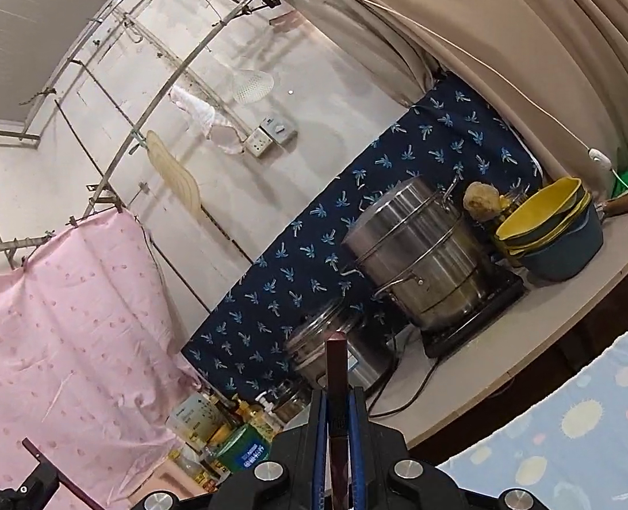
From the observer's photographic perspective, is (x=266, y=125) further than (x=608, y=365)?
Yes

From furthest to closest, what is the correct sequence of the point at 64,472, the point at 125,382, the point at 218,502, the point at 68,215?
the point at 68,215 → the point at 125,382 → the point at 64,472 → the point at 218,502

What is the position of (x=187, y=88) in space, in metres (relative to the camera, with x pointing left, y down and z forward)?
(0.532, -0.716, 1.321)

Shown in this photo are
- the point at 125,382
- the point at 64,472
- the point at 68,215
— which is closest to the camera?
the point at 64,472

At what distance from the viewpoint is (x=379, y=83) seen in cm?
116.9

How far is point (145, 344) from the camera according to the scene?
3.848 ft

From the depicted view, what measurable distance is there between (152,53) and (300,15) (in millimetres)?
714

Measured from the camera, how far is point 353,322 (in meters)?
0.946

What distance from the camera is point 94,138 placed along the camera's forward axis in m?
1.478

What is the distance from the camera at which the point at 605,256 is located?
527 mm

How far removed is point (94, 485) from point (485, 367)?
1003mm

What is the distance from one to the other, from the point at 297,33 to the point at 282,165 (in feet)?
1.880

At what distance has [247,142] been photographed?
1275mm

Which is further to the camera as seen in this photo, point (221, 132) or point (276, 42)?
point (276, 42)

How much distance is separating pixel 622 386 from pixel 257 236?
121.8cm

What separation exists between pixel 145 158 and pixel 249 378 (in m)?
1.041

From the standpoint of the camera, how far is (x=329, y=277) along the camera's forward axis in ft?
3.851

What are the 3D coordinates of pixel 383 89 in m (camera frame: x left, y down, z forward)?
(-0.238, -0.610, 1.182)

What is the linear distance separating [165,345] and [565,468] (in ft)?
4.336

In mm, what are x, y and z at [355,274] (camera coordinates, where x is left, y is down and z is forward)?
(-135, 63, 1158)

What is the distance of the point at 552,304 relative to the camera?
568 mm

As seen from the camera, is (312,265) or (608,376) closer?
(608,376)

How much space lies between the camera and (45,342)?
882 mm
